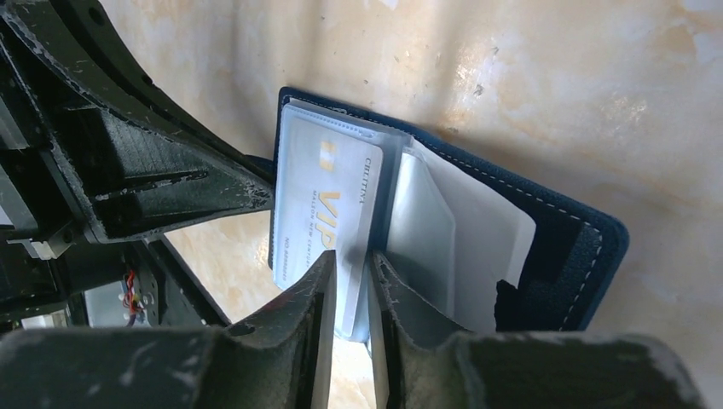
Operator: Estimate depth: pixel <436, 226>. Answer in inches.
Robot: 4.9 inches
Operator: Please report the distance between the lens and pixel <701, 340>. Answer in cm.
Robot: 9.0 centimetres
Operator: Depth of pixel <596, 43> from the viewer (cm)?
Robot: 9.2 centimetres
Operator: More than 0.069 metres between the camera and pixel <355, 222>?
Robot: yes
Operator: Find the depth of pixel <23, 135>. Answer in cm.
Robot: 13.5 centimetres
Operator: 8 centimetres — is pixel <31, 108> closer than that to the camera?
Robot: no
